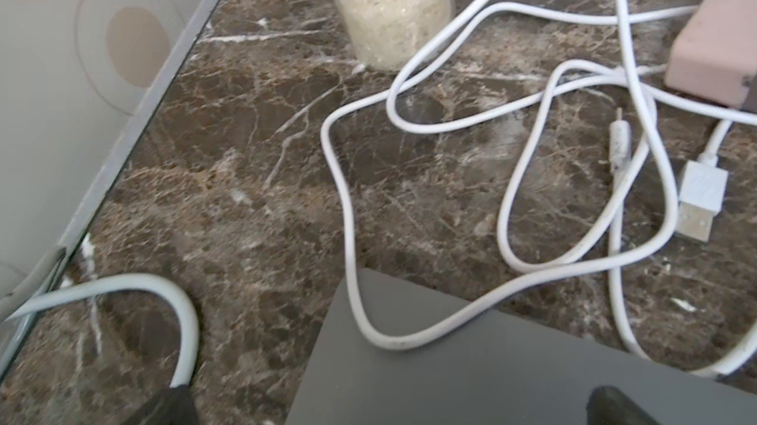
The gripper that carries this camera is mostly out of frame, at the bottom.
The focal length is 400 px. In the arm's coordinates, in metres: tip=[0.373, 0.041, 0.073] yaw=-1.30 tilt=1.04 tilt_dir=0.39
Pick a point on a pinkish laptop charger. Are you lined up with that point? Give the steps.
Pinkish laptop charger: at (739, 52)
Spot straight below the gripper: (417, 421)
Error right in the picture ≈ 0.138 m
Error up in the picture ≈ 0.117 m
Picture right, in the arm's axes = (cos(yaw), sin(yaw)) = (cos(-1.30), sin(-1.30)) = (0.267, -0.964)
Picture up, in the arm's axes = (-sin(yaw), cos(yaw)) = (0.964, 0.267)
Move = error right · picture right + error up · picture up = 0.138 · (0.267, -0.964) + 0.117 · (0.964, 0.267) = (0.150, -0.102) m
New position = tip + move = (0.373, 0.041) + (0.150, -0.102) = (0.523, -0.061) m
Length of the move = √(0.150² + (-0.102)²) = 0.181 m
Lined up (within 0.02 m)? 0.181 ≥ 0.02, so no
